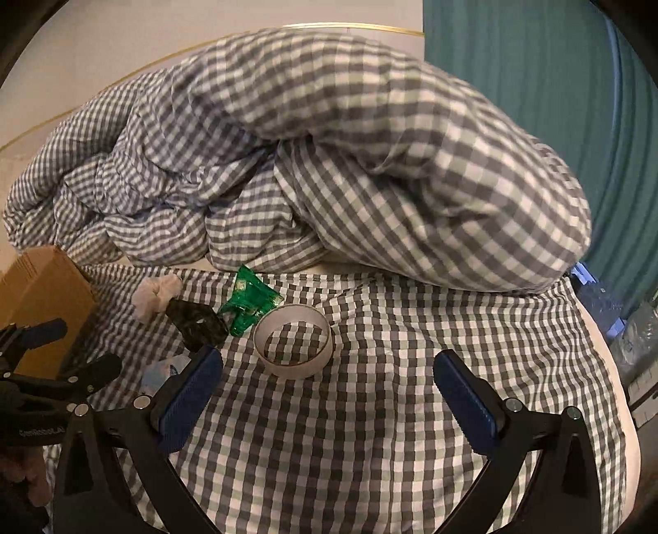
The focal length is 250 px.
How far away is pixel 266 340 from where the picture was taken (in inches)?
11.28

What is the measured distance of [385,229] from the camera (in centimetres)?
19.5

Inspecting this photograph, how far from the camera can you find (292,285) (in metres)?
0.341

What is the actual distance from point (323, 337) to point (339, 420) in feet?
0.330

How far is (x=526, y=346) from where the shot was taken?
0.240 m

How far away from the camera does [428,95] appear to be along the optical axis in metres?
0.114

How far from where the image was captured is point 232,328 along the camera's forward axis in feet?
0.943

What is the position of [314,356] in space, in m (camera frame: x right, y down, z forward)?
(-0.015, 0.079, 0.239)

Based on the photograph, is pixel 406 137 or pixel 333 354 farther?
pixel 333 354

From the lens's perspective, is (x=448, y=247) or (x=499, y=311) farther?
(x=499, y=311)

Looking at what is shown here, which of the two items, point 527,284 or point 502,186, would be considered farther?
point 527,284

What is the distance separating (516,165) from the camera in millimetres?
112

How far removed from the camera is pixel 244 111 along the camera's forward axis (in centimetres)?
20.6

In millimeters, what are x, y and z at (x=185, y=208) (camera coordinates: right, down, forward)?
(-227, -105, 346)

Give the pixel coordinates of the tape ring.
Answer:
[293, 341]

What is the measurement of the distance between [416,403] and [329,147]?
0.259 m

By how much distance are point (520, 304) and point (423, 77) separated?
290 mm

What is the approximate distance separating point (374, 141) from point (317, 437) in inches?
9.64
